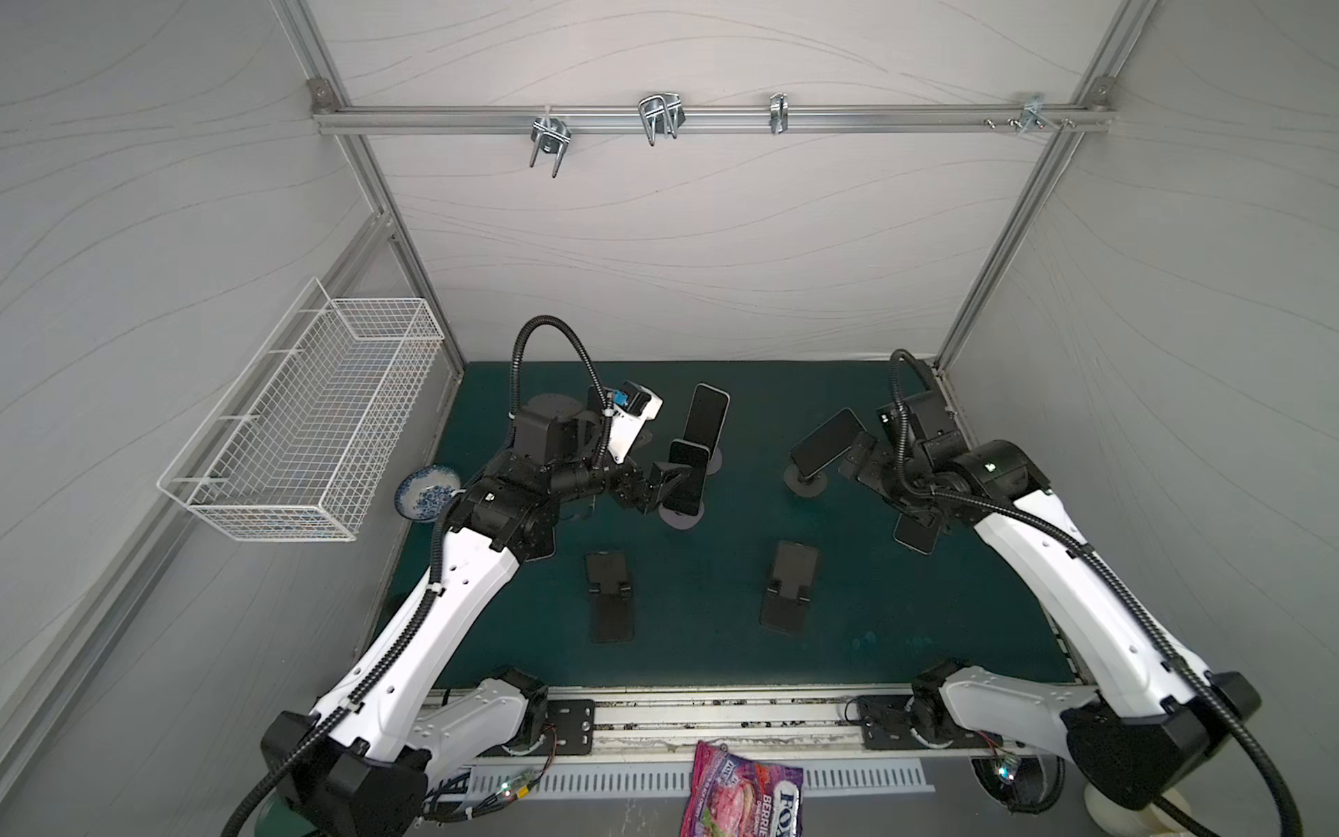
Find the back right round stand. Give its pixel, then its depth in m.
(811, 486), 1.031 m
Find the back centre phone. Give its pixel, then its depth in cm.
(709, 407), 97.2 cm
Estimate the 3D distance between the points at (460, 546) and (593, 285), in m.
0.73
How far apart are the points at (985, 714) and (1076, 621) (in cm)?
23.5
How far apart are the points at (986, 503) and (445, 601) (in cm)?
48.8
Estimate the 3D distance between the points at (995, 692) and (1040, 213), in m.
0.84
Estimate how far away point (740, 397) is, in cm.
95.6
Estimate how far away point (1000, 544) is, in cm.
48.1
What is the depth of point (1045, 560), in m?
0.45
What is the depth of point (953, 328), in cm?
119.9
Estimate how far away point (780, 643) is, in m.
0.83
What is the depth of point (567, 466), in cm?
57.4
